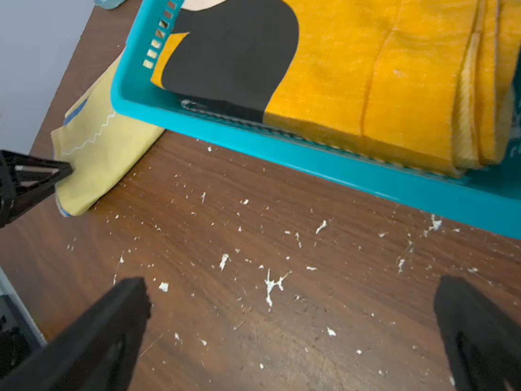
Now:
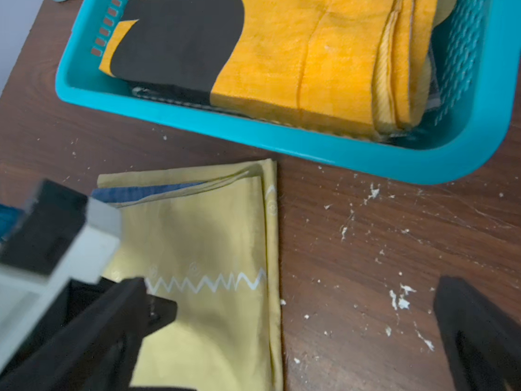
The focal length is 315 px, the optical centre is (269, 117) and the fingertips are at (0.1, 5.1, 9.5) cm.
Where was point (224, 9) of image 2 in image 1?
[277, 23]
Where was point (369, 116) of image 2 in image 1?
[448, 151]
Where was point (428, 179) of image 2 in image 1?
out of view
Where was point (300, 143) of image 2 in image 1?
[363, 176]
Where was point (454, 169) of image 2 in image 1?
out of view
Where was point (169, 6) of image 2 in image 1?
[219, 19]
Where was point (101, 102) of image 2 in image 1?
[151, 116]
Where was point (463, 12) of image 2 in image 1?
out of view
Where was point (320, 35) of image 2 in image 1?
[388, 57]
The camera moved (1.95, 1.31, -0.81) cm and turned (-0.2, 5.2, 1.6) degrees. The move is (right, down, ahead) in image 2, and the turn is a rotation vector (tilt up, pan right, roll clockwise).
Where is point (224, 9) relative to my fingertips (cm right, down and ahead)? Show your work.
Match in image 1: (277, 23)
Lens distortion: small
Corrected for the turn = (277, 23) rotated by (0.2, -5.2, -1.6) degrees = (246, 22)
Shift in x = 246 − 224 = 22 px
Pixels from centre = 246 − 269 = -23 px
Depth = (focal length × move right − pixels from centre × move ahead) / shift = (315 × 1.95 − (-23) × (-0.81)) / 22 = (614.25 − 18.63) / 22 = 595.62 / 22 = 27.1 cm
Right of the camera ≈ -3.9 cm
Down from the camera ≈ -8.7 cm
From the fingertips = (right, down, depth) − fingertips = (-3.9, -8.7, 27.1) − (0.1, 5.1, 9.5) = (-4.0, -13.8, 17.6) cm
Would the fingertips close on that exact spot? no
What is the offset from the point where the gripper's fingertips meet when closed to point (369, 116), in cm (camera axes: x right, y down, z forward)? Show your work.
Match in image 1: (448, 151)
Lens distortion: small
Corrected for the turn = (448, 151) rotated by (0.2, -5.2, -1.6) degrees = (413, 144)
Shift in x = 413 − 369 = 44 px
Pixels from centre = 413 − 269 = 144 px
Depth = (focal length × move right − pixels from centre × move ahead) / shift = (315 × 1.95 − 144 × (-0.81)) / 44 = (614.25 − (-116.64)) / 44 = 730.89 / 44 = 16.6 cm
Right of the camera = (x − centre x) × depth / focal length = (369 − 269) × 16.6 / 315 = 5.3 cm
Down from the camera = (y − centre y) × depth / focal length = (116 − 117) × 16.6 / 315 = -0.1 cm
From the fingertips = (right, down, depth) − fingertips = (5.3, -0.1, 16.6) − (0.1, 5.1, 9.5) = (5.2, -5.2, 7.1) cm
Would the fingertips close on that exact spot? no
